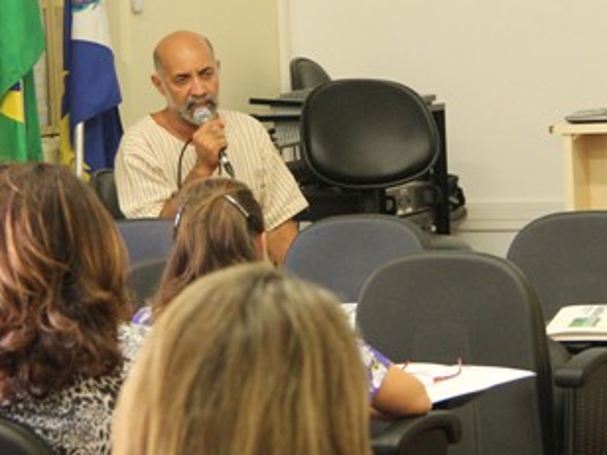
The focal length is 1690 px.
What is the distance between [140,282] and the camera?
4.37 metres

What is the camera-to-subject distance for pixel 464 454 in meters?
4.17

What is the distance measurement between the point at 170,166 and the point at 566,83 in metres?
4.27

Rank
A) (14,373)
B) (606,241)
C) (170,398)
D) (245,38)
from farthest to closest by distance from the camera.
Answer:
(245,38)
(606,241)
(14,373)
(170,398)

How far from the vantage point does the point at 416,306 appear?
161 inches

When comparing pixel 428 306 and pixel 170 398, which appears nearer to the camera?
pixel 170 398

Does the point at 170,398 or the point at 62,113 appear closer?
the point at 170,398

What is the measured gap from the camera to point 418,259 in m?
4.07

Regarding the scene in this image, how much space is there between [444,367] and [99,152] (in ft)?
12.9

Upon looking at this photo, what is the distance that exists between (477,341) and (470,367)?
198 millimetres

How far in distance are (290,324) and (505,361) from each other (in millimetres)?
2569

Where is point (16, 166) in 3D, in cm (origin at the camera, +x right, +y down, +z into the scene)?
(-50, -11, 291)

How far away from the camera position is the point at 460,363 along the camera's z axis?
13.1ft

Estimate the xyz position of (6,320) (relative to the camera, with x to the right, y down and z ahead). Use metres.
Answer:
(-0.49, 0.15, 2.79)

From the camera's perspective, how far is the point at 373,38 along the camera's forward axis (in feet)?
32.5

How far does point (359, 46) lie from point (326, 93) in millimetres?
2335

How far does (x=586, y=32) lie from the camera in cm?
944

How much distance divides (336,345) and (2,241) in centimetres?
139

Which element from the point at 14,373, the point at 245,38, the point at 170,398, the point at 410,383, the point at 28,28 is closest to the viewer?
the point at 170,398

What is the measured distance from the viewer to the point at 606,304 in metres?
4.71

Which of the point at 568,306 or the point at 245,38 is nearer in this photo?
the point at 568,306

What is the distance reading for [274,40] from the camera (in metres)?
10.0

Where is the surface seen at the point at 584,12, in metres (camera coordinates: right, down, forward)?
(1.55, -1.19, 9.43)
